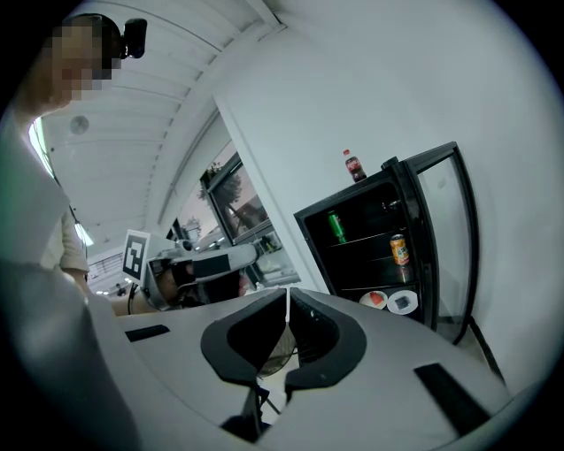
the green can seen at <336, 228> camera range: 0.54 meters
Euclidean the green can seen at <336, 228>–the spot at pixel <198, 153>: 1.90 meters
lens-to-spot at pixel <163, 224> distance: 2.60 meters
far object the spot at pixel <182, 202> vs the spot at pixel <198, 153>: The spot at pixel <182, 202>
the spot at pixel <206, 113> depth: 1.20 meters
